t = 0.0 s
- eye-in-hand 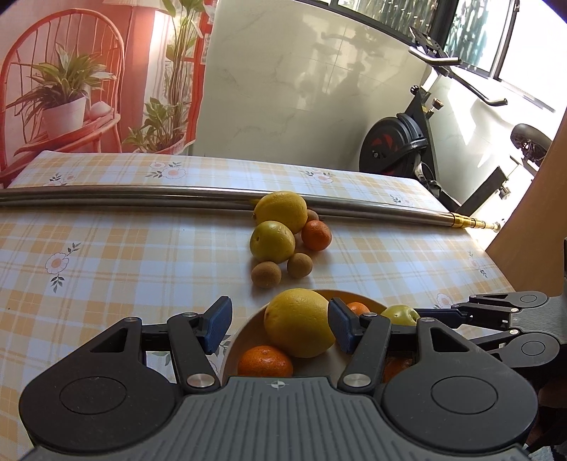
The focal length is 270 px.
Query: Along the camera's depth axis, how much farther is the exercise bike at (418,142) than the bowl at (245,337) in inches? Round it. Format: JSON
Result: {"result_in": 33}
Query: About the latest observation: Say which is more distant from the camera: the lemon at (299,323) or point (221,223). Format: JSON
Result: {"result": "point (221,223)"}
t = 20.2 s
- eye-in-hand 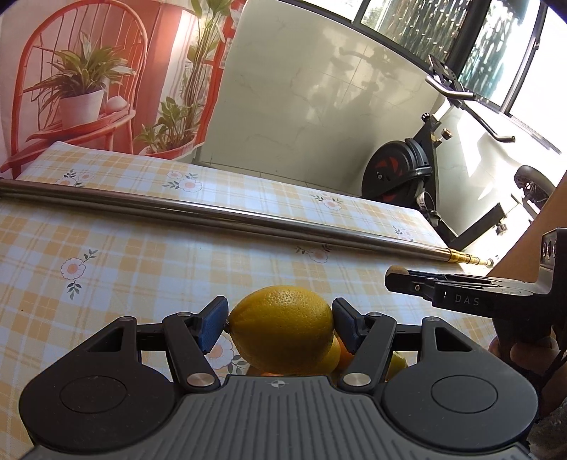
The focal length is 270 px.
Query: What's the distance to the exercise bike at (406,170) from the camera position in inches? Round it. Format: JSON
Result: {"result_in": 46}
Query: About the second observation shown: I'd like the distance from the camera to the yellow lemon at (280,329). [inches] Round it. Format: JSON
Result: {"result_in": 5}
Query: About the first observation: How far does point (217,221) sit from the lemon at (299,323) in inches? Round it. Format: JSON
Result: {"result_in": 7}
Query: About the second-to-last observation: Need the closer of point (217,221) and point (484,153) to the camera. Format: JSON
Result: {"result": "point (217,221)"}
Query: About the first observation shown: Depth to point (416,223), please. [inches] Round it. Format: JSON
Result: {"result_in": 17}
